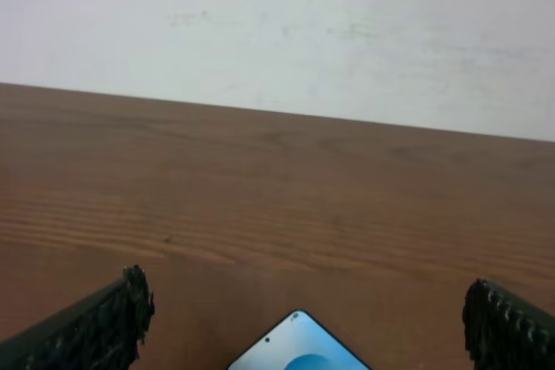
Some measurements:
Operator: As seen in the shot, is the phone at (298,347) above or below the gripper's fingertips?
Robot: Below
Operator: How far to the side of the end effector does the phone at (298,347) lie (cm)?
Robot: Left by 0.5cm
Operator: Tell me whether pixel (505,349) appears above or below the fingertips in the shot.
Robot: Below
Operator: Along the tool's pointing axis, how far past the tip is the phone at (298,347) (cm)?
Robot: 9.7cm
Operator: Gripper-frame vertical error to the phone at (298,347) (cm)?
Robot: Down by 14.5cm
